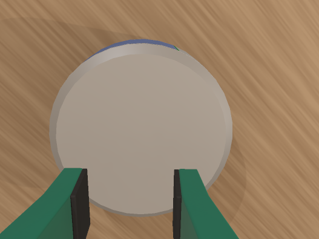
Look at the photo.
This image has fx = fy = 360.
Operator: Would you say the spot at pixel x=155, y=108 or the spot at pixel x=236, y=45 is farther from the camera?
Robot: The spot at pixel x=236, y=45.
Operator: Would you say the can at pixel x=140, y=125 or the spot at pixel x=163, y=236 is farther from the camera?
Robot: The spot at pixel x=163, y=236.
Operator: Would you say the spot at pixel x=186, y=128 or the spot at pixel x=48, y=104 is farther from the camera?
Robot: The spot at pixel x=48, y=104.
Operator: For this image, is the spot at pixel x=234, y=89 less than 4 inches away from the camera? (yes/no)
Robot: No.
